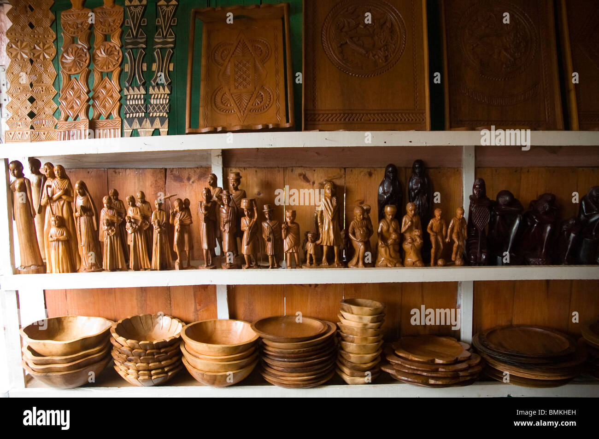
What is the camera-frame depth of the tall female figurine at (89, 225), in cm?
149.4
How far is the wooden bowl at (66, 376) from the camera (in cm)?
143.8
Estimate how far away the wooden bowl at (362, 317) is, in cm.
147.1
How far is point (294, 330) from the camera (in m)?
1.620
